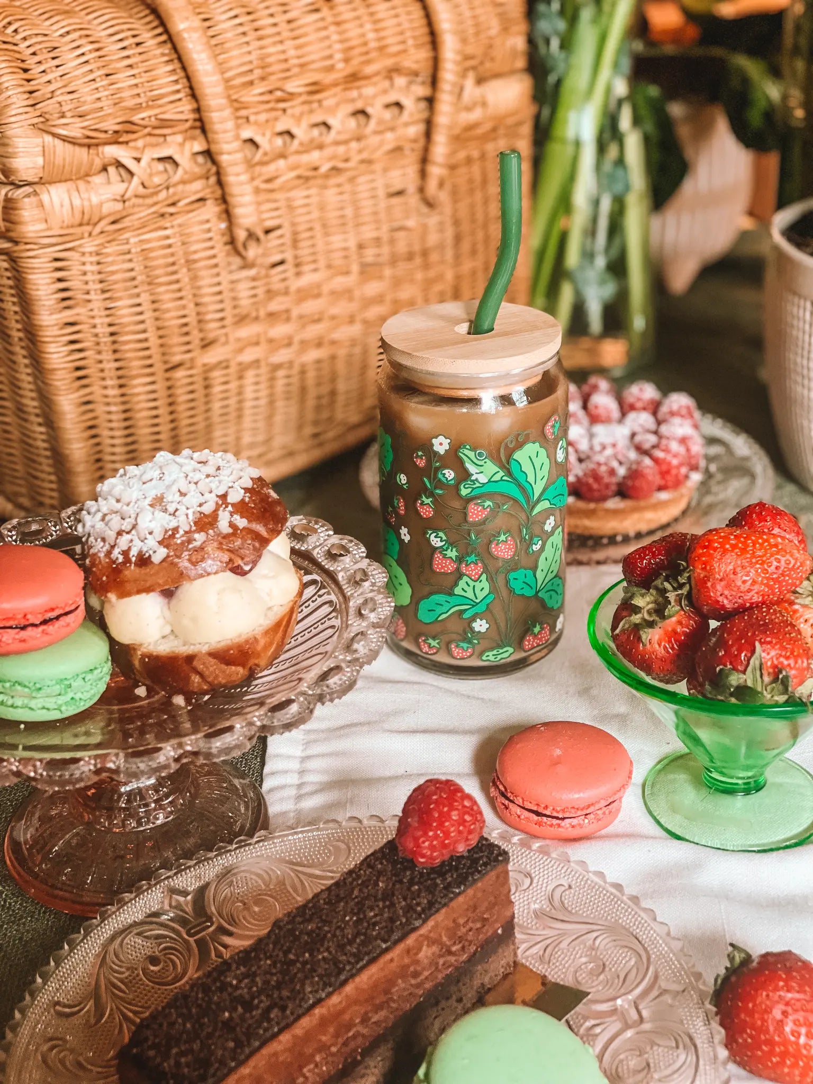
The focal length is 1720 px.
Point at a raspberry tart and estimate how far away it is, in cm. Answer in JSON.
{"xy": [630, 459], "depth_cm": 77.4}
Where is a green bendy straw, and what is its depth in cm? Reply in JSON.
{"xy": [505, 242], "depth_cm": 64.3}
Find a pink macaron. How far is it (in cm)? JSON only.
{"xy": [560, 779], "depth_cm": 60.5}
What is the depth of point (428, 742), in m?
0.661
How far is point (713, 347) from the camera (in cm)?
103.0
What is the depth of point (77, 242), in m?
0.701
